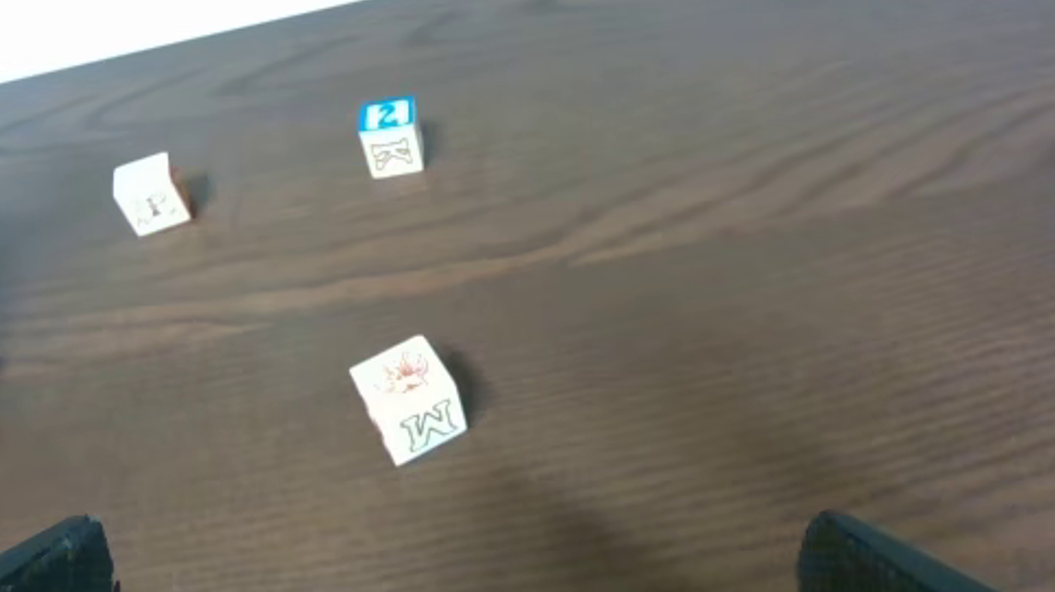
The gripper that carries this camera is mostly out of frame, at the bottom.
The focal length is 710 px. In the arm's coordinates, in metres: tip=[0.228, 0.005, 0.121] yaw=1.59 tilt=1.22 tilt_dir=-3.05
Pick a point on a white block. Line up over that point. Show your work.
White block: pixel (149, 195)
Spot straight below the gripper: below the picture
Error right in the picture ≈ -0.182 m
Error up in the picture ≈ 0.267 m
Picture right, in the arm's axes = (cos(yaw), sin(yaw)) = (cos(1.59), sin(1.59)) = (-0.019, 1.000)
Picture up, in the arm's axes = (-sin(yaw), cos(yaw)) = (-1.000, -0.019)
Move = error right × picture right + error up × picture up = -0.182 × (-0.019, 1.000) + 0.267 × (-1.000, -0.019) = (-0.264, -0.187) m
Goal = tip + move = (0.228, 0.005) + (-0.264, -0.187) = (-0.036, -0.182) m
Length of the move = √((-0.264)² + (-0.187)²) = 0.324 m
Lined up before moving (within 0.02 m)? 0.324 ≥ 0.02, so no
